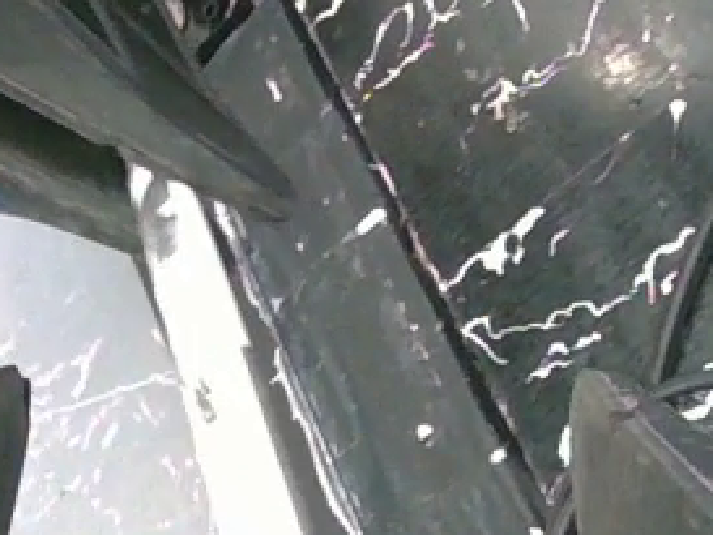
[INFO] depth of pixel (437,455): 373 mm
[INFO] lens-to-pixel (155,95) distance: 184 mm
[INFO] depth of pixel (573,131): 350 mm
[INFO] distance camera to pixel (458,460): 368 mm
